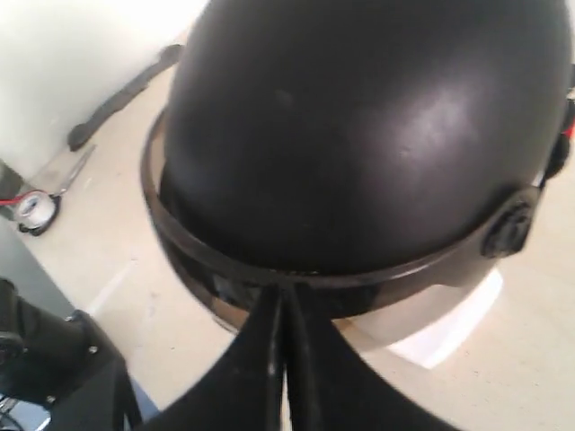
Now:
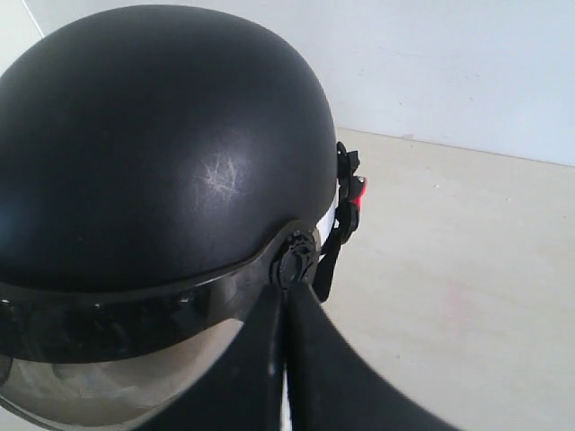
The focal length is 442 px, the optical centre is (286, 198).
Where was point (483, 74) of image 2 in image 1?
out of view
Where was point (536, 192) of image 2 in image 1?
out of view
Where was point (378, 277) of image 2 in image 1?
[565, 209]
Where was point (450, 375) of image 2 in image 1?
out of view
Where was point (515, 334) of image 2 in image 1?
out of view
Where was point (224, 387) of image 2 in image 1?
on the gripper
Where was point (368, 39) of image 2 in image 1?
out of view
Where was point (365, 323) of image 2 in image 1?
[543, 259]
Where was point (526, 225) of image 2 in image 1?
out of view
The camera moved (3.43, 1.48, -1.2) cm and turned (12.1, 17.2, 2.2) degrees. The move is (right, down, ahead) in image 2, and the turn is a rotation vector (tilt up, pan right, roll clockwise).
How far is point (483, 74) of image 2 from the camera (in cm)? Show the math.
In image 1: out of view, so can't triangulate
Estimated depth ≈ 58.6 cm
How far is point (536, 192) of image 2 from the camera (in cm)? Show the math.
In image 1: out of view, so can't triangulate
Estimated depth ≈ 60.3 cm
